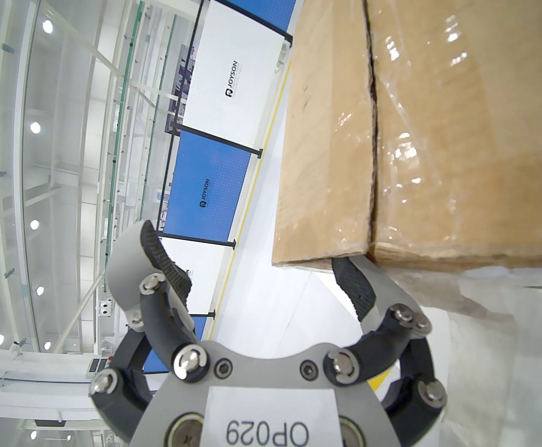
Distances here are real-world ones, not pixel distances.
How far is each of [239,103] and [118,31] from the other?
5.296 m

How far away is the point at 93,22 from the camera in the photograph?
4.225m

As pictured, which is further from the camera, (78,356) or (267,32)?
(78,356)

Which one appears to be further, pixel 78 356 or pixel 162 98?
pixel 162 98

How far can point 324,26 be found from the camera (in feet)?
0.623

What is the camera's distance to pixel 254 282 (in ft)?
7.201

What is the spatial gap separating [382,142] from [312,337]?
1.345m

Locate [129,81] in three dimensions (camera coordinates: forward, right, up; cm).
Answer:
(556.3, -387.0, 422.8)

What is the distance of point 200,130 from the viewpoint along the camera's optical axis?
2.456 meters

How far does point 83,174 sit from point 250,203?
19.872 ft

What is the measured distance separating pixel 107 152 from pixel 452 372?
7.907 m

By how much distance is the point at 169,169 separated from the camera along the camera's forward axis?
256.3 cm

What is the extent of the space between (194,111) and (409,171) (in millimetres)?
2781

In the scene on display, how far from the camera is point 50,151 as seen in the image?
16.148ft

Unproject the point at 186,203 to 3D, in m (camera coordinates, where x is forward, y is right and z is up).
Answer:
(2.749, -1.043, 0.318)

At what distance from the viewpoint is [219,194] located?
283.1 centimetres

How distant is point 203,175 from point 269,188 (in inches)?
38.95

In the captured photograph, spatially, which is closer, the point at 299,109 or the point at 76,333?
the point at 299,109

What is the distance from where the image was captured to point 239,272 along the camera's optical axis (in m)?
2.736

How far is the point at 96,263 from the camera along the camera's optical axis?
6.694 m

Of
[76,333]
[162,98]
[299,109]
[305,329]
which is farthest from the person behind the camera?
[162,98]

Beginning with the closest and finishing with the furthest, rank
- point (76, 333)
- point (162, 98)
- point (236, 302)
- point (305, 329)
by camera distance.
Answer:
1. point (305, 329)
2. point (236, 302)
3. point (76, 333)
4. point (162, 98)

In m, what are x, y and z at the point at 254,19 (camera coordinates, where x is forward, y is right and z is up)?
(2.168, -0.093, 2.374)
